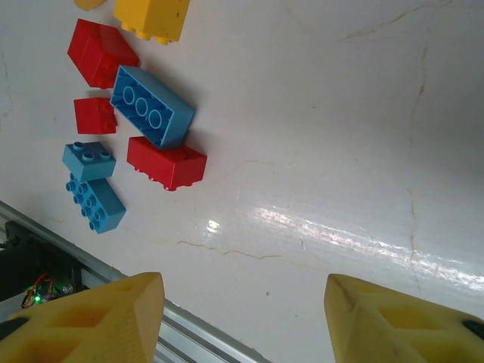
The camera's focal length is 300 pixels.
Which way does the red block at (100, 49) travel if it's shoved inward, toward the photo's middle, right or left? right
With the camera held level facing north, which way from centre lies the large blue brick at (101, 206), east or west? west
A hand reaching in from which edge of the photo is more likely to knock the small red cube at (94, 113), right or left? left
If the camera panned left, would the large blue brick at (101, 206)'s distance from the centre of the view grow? no
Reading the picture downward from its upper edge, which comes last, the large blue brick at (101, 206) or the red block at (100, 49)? the large blue brick
